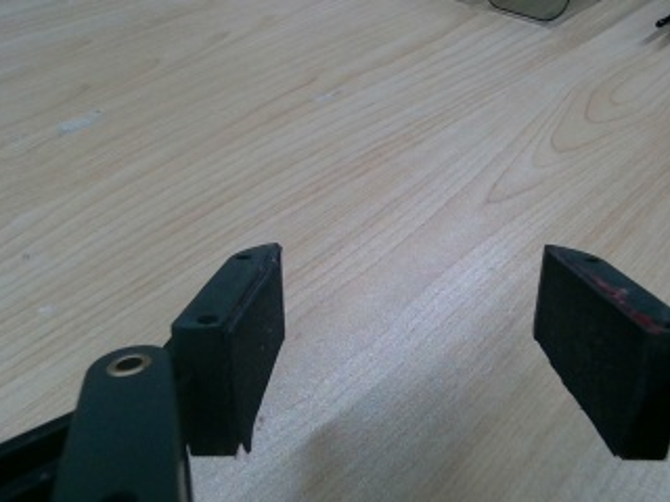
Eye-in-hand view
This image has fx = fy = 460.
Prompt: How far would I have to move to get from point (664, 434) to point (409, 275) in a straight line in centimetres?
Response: 9.1

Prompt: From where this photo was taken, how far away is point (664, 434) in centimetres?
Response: 6.4

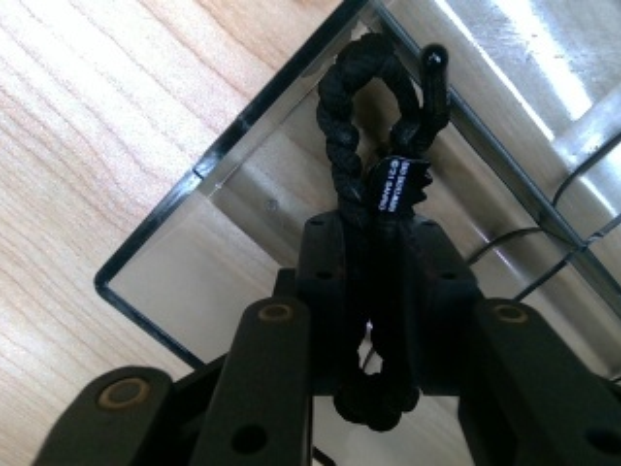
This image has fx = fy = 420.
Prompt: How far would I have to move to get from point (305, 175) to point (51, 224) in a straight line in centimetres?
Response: 6.8

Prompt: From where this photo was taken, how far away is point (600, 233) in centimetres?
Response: 10.4

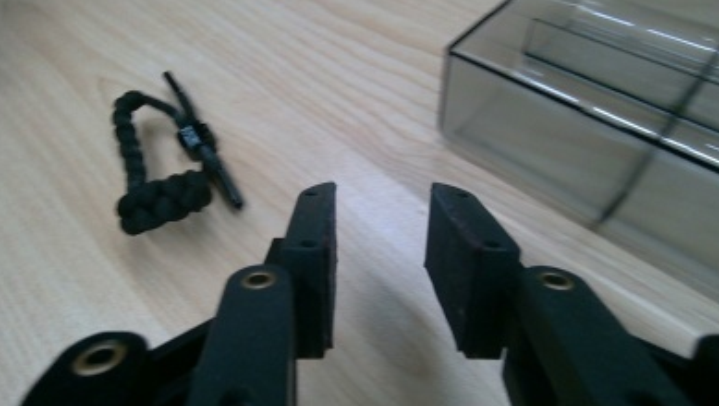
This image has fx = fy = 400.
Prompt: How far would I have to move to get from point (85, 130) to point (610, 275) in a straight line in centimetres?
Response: 21.4

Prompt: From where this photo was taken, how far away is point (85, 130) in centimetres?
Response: 17.6

